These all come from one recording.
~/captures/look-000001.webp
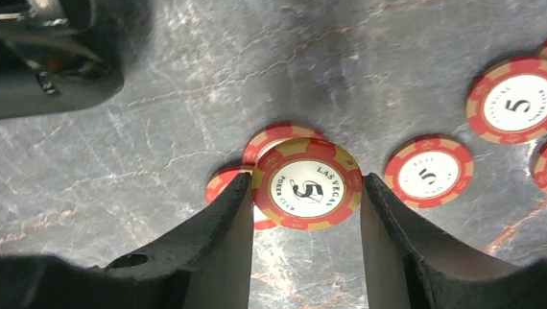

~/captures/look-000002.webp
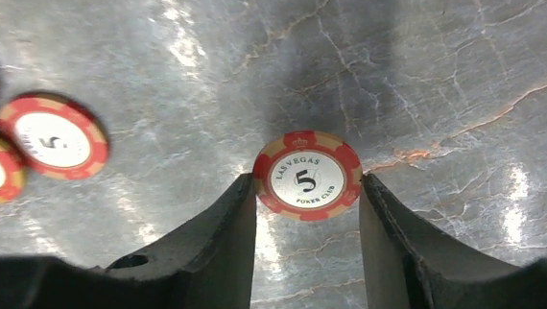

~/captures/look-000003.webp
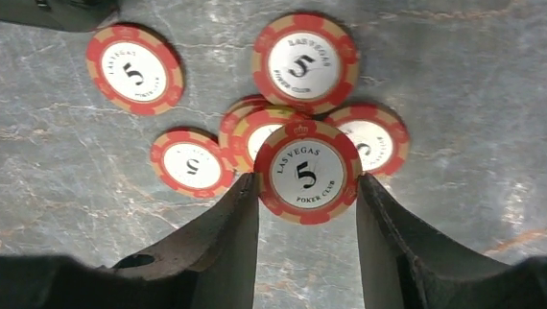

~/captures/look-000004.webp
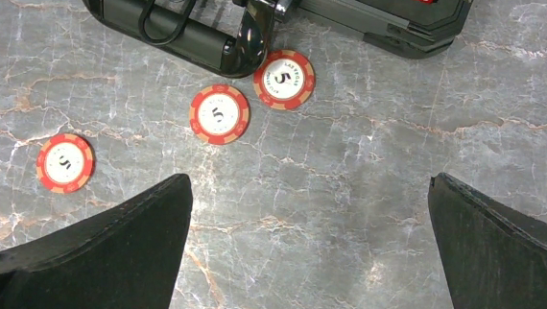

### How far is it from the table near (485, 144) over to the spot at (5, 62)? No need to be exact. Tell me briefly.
Roughly 330 mm in a straight line.

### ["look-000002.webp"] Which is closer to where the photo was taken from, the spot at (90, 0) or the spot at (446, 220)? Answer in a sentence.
The spot at (90, 0) is the nearer one.

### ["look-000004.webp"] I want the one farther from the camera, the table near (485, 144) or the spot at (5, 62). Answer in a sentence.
I'd go with the spot at (5, 62).

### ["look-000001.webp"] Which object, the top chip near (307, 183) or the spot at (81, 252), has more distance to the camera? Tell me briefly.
The spot at (81, 252), I'd say.

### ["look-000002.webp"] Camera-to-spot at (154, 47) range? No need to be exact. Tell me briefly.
Estimated at 141 mm.

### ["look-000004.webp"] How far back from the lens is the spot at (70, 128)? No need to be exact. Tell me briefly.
Looks like 294 mm.

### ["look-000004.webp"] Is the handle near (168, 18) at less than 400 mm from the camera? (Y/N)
Y

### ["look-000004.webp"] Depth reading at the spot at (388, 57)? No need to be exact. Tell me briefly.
About 261 mm from the camera.

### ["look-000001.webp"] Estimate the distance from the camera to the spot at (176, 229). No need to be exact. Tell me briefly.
Depth: 98 mm.

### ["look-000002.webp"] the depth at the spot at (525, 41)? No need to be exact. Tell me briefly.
Around 128 mm.

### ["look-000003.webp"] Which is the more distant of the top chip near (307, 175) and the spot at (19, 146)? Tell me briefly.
the spot at (19, 146)

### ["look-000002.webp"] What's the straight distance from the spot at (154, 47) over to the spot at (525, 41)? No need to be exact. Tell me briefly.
About 123 mm, straight-line.

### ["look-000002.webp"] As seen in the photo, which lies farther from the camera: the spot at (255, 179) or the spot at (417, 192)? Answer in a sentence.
The spot at (417, 192) is further.

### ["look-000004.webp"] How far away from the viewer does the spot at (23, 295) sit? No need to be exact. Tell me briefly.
Roughly 68 mm.

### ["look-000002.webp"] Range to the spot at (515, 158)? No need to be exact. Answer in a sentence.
I'd estimate 159 mm.

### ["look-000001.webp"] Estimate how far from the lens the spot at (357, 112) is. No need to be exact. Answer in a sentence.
I'd estimate 166 mm.

